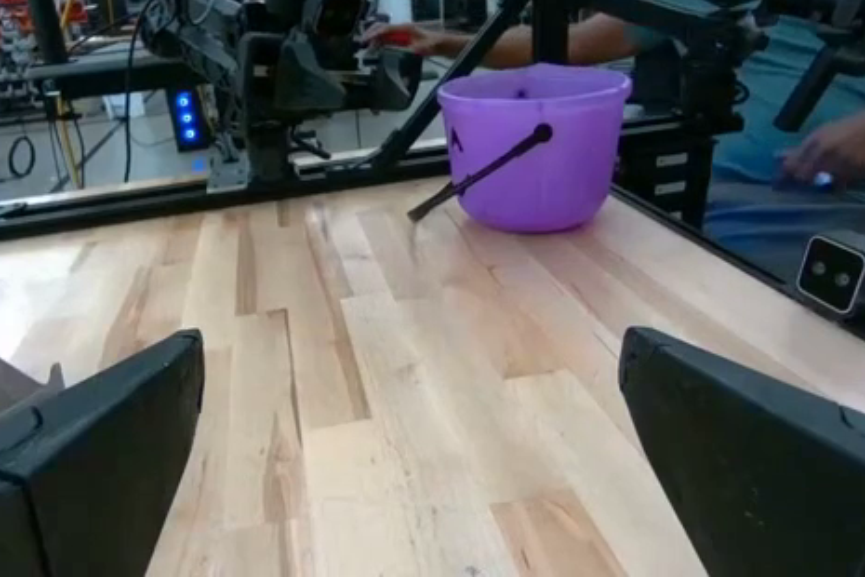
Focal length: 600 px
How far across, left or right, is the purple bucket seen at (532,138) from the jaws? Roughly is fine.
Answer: 0.14 metres to the right.
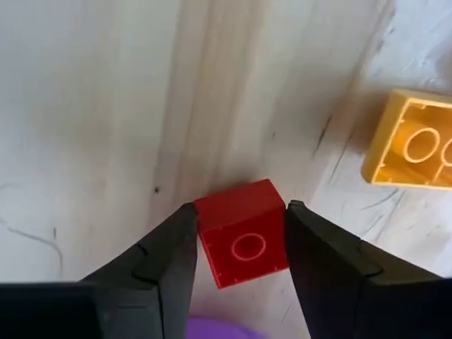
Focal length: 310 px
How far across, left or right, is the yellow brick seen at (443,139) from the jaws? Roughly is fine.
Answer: 0.07 metres to the right.
